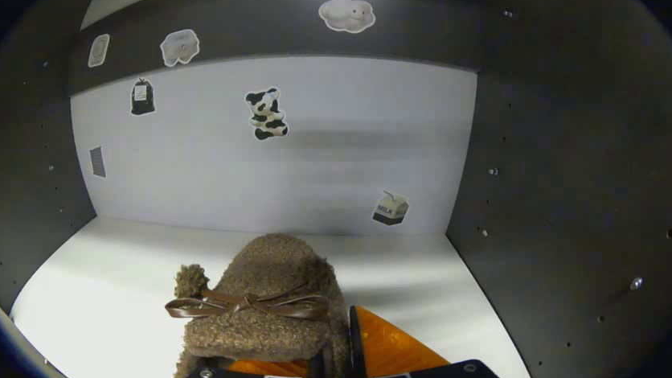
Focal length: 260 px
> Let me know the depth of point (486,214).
Point (486,214) has a depth from the camera of 0.208 m.
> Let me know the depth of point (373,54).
Point (373,54) has a depth from the camera of 0.201 m.
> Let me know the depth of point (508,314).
Point (508,314) has a depth from the camera of 0.149 m.
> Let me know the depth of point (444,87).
Point (444,87) has a depth from the camera of 0.215 m.
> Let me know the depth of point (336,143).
Point (336,143) has a depth from the camera of 0.241 m.
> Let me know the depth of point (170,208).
Point (170,208) has a depth from the camera of 0.266 m.
